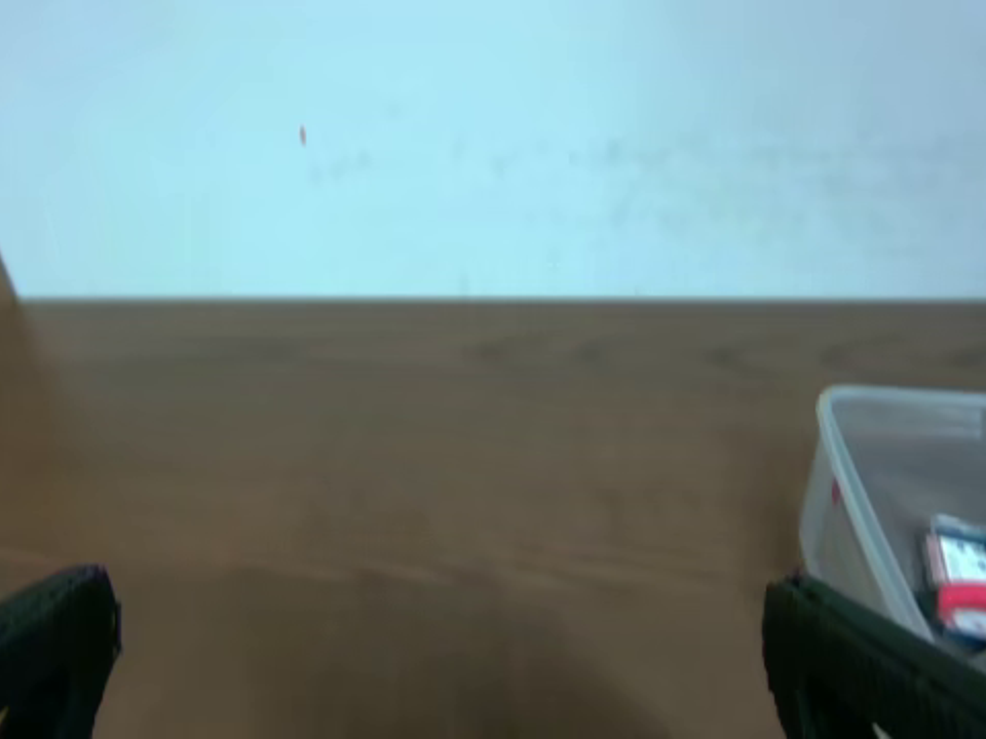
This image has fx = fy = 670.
Measure the gap from the fingertips to the container at pixel (974, 458). Round it.
Answer:
~0.40 m
